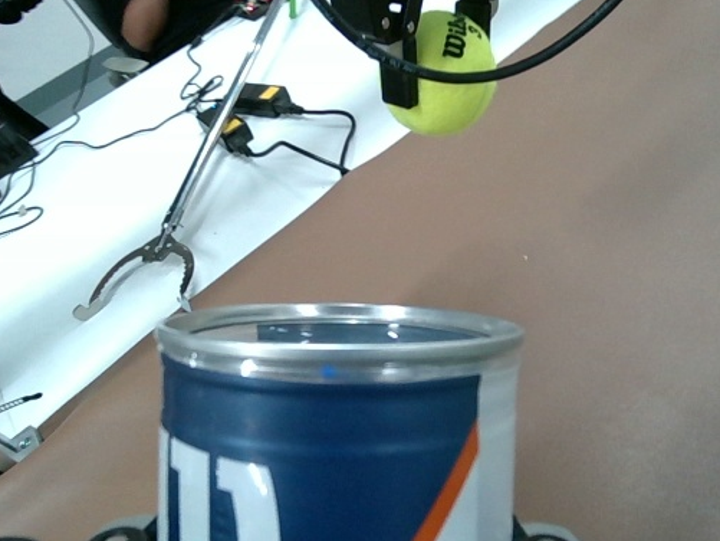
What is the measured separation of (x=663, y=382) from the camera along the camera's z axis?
415 mm

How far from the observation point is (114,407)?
552mm

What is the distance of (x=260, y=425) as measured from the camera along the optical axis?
8.5 cm

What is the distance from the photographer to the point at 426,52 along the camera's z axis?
0.313 m

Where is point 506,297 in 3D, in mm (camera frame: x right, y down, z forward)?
(137, 25, 513)

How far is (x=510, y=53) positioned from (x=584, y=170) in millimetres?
287

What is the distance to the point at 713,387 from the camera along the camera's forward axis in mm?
402

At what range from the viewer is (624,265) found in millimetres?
498

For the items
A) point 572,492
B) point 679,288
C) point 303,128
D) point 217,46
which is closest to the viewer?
point 572,492

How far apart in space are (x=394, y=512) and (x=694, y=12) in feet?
2.854

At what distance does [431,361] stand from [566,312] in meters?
0.433

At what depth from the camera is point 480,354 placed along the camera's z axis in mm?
94

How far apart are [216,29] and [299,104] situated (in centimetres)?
43.6

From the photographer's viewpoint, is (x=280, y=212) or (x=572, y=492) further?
(x=280, y=212)

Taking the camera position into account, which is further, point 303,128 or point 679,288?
point 303,128

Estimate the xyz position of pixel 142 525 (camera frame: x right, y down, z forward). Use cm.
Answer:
(-4.7, 5.6, 12.0)

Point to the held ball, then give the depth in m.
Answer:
[451,108], 0.325 m

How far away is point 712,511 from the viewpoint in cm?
34.8
